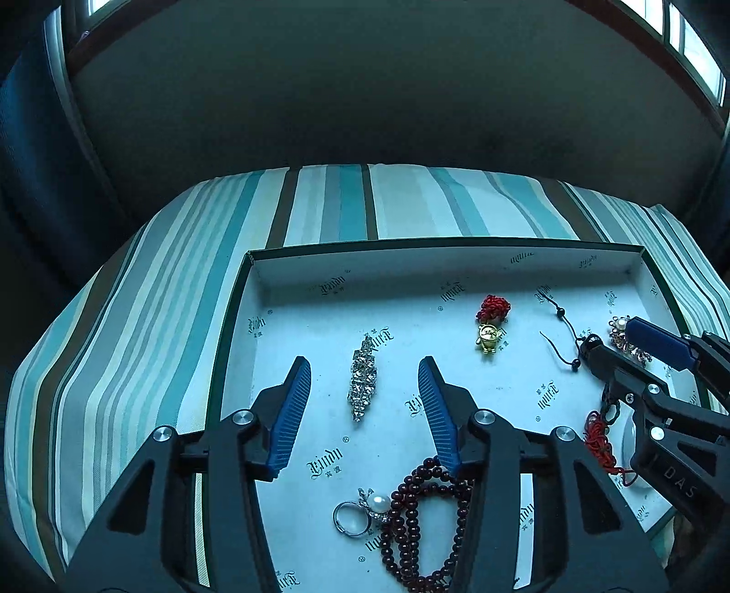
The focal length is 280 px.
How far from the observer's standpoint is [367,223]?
0.24 meters

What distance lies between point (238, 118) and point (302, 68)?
0.15m

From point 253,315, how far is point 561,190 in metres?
0.39

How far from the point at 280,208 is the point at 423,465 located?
25.5 cm

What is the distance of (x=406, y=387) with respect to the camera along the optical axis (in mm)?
143

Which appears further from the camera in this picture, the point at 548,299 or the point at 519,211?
the point at 519,211

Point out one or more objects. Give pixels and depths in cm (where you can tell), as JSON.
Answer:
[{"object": "pearl ring", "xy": [361, 513]}, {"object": "tray", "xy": [456, 269], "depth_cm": 17.2}, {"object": "crystal brooch", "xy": [363, 383], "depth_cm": 13.8}, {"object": "dark red bead bracelet", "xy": [424, 525]}]

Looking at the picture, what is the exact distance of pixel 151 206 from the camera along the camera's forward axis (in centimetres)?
53.7

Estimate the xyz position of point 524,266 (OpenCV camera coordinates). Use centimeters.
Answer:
(11.1, -2.1, 17.2)

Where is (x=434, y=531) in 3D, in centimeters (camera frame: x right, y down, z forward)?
(3.3, 11.4, 9.6)

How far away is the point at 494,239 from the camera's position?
16.0 cm

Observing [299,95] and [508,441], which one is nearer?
[508,441]

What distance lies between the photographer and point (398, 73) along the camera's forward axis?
36.7cm

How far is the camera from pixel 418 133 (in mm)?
466

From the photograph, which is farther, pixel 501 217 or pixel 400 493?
pixel 501 217

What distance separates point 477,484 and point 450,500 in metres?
0.07

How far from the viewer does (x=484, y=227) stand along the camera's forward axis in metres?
0.22

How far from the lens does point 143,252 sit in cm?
24.8
